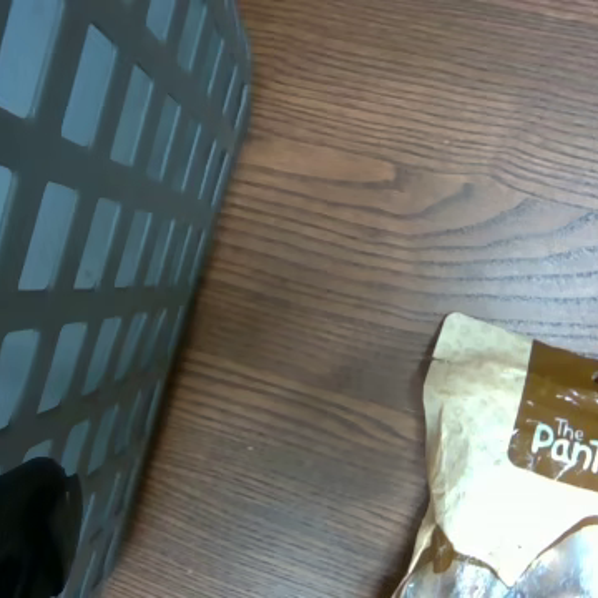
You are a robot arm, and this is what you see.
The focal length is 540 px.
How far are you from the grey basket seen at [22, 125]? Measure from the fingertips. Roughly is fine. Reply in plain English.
Straight-line range from the fingertips to the grey basket seen at [22, 125]: 10 centimeters.
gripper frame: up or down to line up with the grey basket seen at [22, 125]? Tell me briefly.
Move the gripper up.
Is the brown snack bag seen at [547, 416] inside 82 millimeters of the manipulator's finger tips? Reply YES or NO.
NO
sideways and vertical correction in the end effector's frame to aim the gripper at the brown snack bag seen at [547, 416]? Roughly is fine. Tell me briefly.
Go 10 centimeters to the right and 8 centimeters down.
